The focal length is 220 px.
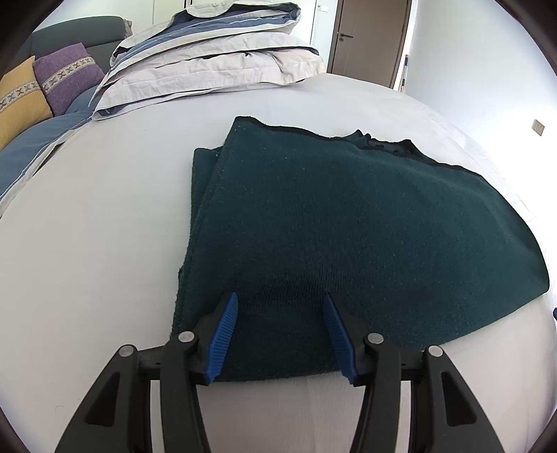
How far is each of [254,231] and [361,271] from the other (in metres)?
0.075

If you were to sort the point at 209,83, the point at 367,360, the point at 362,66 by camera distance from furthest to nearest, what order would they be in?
1. the point at 362,66
2. the point at 209,83
3. the point at 367,360

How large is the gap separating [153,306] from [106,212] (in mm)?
129

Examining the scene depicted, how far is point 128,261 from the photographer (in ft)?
0.443

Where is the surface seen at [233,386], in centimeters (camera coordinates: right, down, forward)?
(-2.4, 8.6, 9.0)

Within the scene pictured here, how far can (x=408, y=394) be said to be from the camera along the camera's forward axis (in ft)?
0.270

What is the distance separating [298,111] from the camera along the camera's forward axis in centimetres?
37.7

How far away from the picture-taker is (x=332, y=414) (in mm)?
80

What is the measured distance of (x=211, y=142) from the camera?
26.7 cm

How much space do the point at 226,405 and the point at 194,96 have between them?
2.040 feet

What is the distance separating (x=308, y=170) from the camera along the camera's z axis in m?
0.186

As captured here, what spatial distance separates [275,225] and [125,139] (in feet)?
1.154

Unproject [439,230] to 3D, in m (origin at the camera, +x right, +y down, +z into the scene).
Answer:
(0.144, 0.002, 0.152)

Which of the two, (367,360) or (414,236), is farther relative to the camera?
(414,236)

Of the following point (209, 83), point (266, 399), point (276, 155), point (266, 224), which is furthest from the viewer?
point (209, 83)

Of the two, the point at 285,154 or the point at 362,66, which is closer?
the point at 285,154

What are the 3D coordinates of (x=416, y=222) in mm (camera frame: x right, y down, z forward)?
(118, -5, 155)

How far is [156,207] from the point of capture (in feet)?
0.580

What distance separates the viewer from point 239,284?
0.119 m

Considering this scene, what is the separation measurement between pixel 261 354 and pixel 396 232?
0.128 meters

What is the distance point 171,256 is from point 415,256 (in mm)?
182

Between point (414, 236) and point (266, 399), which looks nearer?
point (266, 399)

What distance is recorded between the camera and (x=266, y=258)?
0.129 metres
